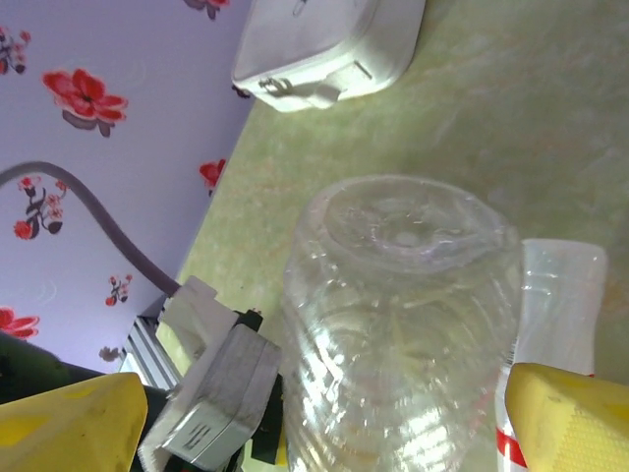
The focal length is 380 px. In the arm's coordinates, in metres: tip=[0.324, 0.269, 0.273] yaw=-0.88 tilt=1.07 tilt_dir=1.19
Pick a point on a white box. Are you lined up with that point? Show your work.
White box: at (309, 53)
Where the gripper would land if it went straight down: (568, 402)
Offset right in the image ≈ -0.141 m
Offset up in the image ≈ 0.374 m
Image right, in the arm's axes = (cos(yaw), sin(yaw)) = (cos(-0.88), sin(-0.88)) = (0.637, -0.771)
Image up, in the arm's axes = (-sin(yaw), cos(yaw)) = (0.771, 0.637)
Move = offset right · image right + offset up · image up = -0.141 · (0.637, -0.771) + 0.374 · (0.771, 0.637) = (0.199, 0.347) m
New position = tip + move = (0.324, 0.269) + (0.199, 0.347) = (0.523, 0.616) m
Length of the move = √(0.199² + 0.347²) = 0.400 m
Lined up (within 0.02 m)? 0.400 ≥ 0.02, so no
